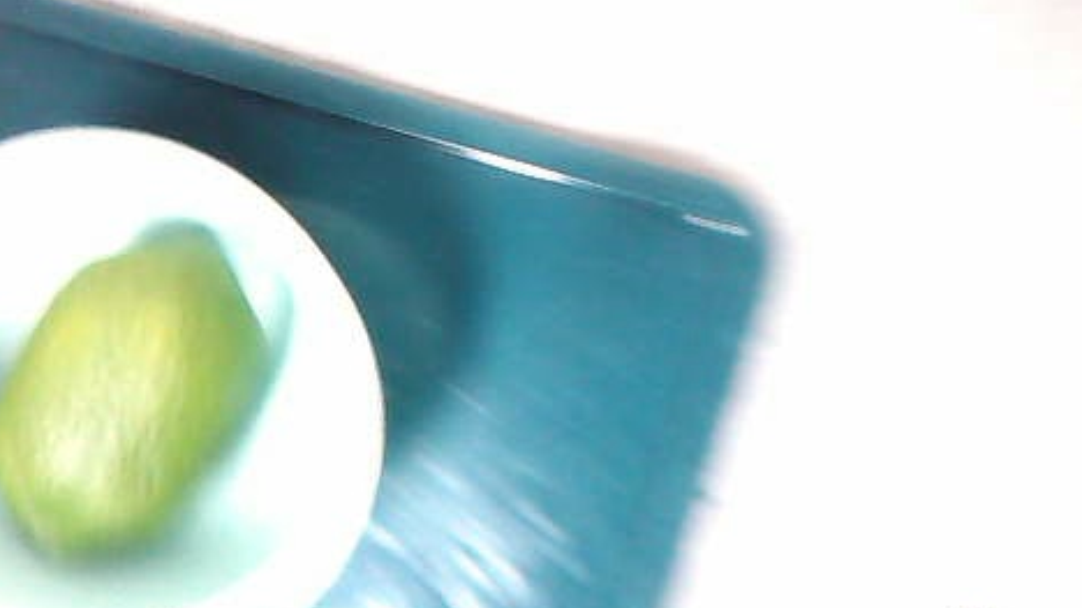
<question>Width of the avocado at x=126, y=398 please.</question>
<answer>1.9 inches.</answer>
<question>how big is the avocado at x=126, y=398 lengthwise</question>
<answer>3.1 inches.</answer>
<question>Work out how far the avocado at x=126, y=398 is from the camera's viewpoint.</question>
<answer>9.2 inches.</answer>
